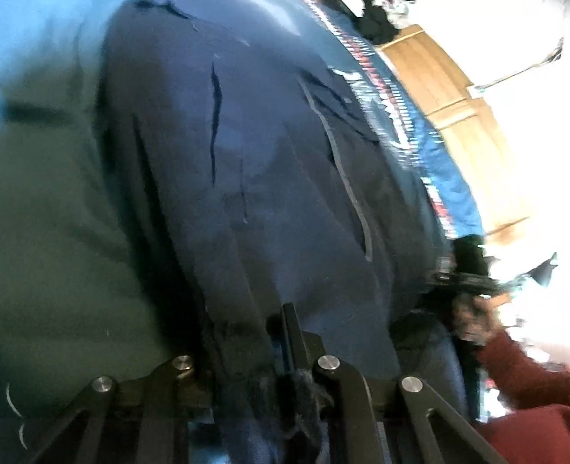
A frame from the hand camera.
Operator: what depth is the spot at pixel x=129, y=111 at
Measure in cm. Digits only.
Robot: 10.8
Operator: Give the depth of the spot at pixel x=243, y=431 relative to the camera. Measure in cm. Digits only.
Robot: 7.4
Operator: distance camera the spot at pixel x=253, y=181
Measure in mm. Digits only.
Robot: 160
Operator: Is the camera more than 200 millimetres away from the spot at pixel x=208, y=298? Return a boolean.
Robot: False
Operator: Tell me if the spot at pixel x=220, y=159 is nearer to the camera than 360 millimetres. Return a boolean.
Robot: True
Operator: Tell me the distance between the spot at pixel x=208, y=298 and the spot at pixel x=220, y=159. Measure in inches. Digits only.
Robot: 3.2
